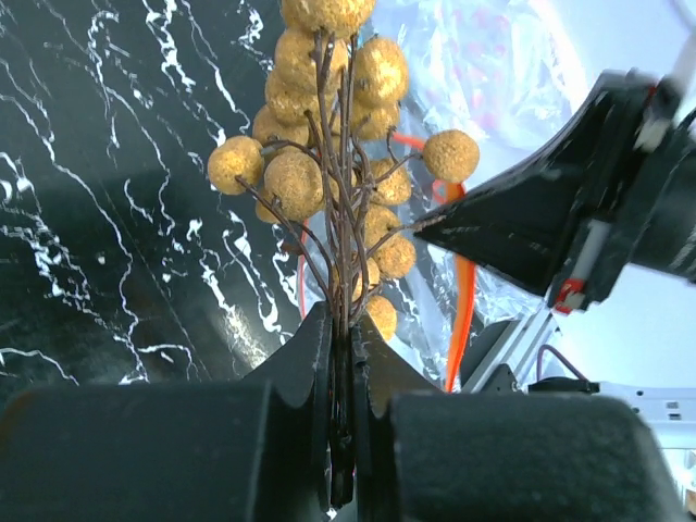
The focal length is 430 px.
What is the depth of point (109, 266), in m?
0.323
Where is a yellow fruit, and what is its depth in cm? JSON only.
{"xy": [450, 151], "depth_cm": 17.8}
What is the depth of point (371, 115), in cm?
16.3
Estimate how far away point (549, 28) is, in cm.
57.4
